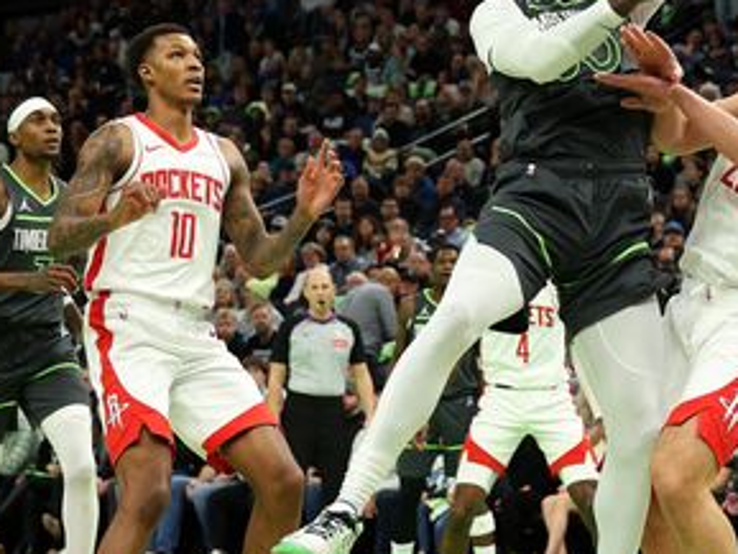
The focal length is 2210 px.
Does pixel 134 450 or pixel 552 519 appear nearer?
pixel 134 450

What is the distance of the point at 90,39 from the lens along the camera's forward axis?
33028mm

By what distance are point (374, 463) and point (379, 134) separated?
15856 millimetres

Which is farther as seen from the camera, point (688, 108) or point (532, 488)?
point (532, 488)

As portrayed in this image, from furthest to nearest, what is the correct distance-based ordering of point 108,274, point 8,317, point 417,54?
point 417,54
point 8,317
point 108,274

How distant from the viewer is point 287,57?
28.7 meters

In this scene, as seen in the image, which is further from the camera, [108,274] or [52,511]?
[52,511]

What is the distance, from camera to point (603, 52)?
6.45m

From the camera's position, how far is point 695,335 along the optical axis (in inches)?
265

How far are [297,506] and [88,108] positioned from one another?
76.4ft

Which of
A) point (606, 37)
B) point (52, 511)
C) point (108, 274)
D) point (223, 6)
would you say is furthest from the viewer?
point (223, 6)

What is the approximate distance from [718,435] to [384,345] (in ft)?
30.4

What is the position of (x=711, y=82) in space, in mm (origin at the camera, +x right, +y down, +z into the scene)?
(3165, -1795, 20257)

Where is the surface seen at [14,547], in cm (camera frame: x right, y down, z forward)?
(-287, 219, 1849)

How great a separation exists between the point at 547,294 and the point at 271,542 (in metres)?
4.89

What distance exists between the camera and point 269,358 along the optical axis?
16.8 metres

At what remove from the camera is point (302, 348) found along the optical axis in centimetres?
1444

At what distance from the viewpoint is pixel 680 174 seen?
18239 mm

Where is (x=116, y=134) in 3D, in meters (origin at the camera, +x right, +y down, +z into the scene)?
(-0.83, -0.47, 7.34)

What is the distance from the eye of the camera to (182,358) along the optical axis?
7273mm

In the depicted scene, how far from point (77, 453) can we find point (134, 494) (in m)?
2.33

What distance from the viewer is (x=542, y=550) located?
50.6ft

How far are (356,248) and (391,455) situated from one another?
44.5 ft
